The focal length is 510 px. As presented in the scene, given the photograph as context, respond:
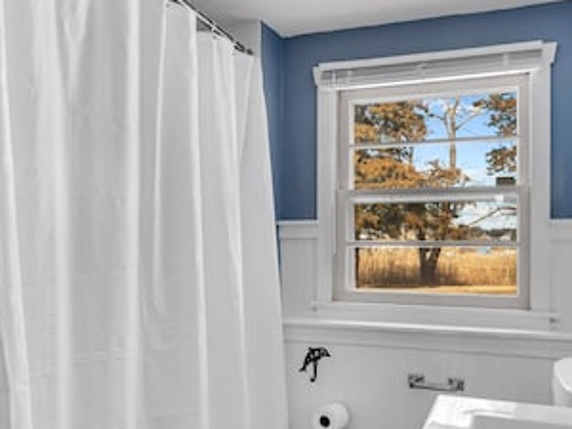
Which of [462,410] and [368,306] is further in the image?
[368,306]

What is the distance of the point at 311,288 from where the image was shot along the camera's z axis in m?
2.36

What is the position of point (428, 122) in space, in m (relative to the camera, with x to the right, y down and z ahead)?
(0.66, -0.41, 2.26)

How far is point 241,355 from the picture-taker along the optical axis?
1.90 meters

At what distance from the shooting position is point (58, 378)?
1.29m

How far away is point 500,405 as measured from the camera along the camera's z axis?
39.1 inches

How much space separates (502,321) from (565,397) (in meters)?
0.68

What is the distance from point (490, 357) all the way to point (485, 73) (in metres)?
1.17

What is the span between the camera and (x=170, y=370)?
1621mm

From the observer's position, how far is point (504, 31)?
206 cm

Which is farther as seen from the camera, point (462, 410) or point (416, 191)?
point (416, 191)

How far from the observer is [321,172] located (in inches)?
93.7

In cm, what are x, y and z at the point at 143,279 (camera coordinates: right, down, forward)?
(-42, 20, 162)

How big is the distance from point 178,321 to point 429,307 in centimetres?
108

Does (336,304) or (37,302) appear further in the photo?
(336,304)

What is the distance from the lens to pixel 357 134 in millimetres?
2402

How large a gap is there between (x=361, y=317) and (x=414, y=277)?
30 centimetres

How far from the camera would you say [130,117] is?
1.51 m

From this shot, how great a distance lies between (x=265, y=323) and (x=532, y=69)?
4.98ft

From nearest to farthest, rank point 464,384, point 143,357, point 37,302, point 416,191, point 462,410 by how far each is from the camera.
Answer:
point 462,410
point 37,302
point 143,357
point 464,384
point 416,191

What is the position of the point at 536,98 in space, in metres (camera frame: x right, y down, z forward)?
(1.04, -0.48, 1.99)

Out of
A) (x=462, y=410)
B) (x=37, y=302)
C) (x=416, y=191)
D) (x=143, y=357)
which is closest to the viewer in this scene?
(x=462, y=410)

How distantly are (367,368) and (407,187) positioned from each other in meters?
0.82
